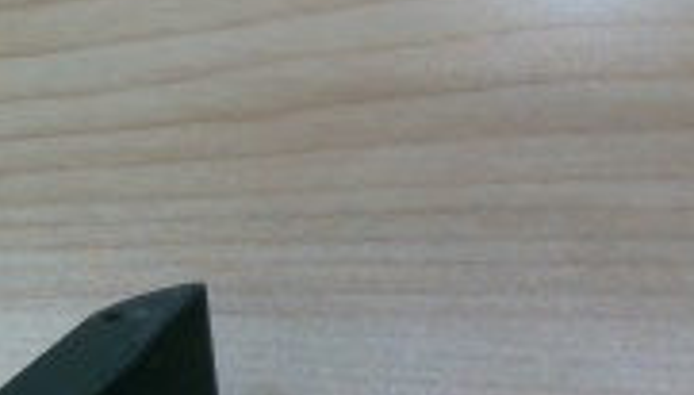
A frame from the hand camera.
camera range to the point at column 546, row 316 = 0.105 m
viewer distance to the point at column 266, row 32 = 0.140 m
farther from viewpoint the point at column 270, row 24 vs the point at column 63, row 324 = the point at column 270, row 24
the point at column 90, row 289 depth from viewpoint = 0.119 m
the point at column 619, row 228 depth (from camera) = 0.110 m
